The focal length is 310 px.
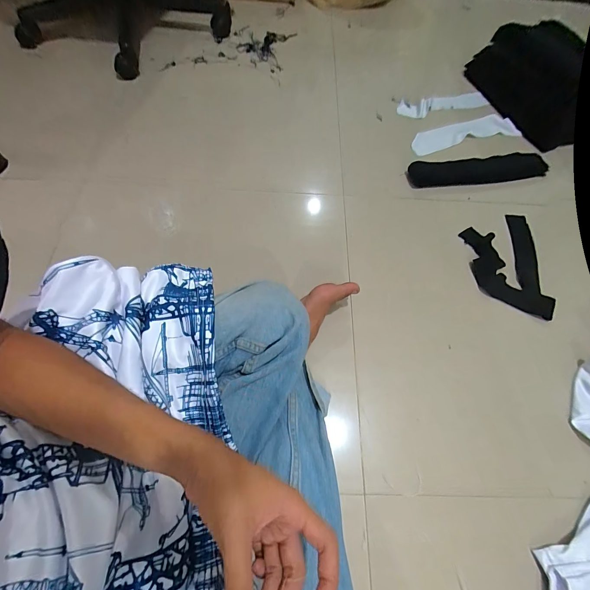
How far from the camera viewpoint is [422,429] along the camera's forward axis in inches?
19.74

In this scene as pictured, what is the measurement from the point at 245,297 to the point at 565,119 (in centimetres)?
97.8

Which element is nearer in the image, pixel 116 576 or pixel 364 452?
pixel 116 576

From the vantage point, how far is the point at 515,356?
566mm

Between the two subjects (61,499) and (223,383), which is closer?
(61,499)

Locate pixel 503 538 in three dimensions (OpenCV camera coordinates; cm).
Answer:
(29.5, 34.6, 43.7)

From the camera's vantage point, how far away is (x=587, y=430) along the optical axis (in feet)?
1.654

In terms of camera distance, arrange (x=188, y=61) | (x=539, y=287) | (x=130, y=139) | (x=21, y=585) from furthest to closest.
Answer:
(x=130, y=139)
(x=188, y=61)
(x=539, y=287)
(x=21, y=585)

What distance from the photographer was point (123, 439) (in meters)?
0.274

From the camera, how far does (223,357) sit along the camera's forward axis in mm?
389

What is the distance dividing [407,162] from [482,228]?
245 mm

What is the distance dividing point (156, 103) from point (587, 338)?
139.8 cm

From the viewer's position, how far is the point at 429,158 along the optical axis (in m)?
0.760

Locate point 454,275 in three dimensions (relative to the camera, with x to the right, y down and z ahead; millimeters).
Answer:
(321, -40, 621)

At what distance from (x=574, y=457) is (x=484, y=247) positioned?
15.77 inches

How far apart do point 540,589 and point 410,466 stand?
205mm

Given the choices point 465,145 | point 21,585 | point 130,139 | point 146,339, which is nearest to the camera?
point 21,585

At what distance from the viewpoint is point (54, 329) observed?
0.361 metres

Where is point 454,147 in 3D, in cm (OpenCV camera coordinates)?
(41.5, -38.2, 80.0)

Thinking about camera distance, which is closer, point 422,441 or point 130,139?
point 422,441

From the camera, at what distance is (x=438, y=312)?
1.939ft

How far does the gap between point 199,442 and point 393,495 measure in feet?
1.156

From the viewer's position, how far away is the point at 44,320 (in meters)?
0.358
